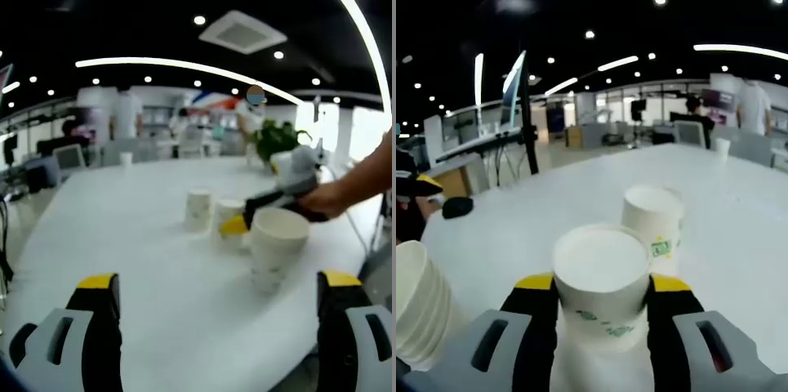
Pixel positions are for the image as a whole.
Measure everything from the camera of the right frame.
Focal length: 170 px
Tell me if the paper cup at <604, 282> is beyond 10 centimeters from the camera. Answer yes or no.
no
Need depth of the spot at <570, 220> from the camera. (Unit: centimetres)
27.1 centimeters
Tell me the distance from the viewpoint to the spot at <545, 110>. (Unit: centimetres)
510.1 centimeters
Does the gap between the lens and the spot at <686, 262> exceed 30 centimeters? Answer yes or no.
no
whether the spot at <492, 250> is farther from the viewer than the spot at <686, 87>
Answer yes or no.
no
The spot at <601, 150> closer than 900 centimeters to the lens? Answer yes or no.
yes
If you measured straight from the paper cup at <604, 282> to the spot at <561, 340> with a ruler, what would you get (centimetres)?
8.8 centimeters
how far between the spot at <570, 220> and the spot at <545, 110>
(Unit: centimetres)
582.4 centimeters
